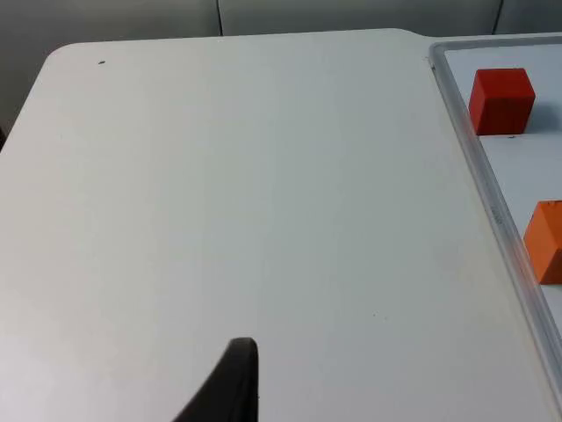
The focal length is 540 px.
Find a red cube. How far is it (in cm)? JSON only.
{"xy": [500, 100], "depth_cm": 54.5}
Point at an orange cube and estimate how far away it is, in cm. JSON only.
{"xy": [546, 242], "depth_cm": 42.9}
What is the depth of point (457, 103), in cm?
61.7
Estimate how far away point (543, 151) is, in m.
0.557
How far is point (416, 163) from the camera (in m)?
0.563
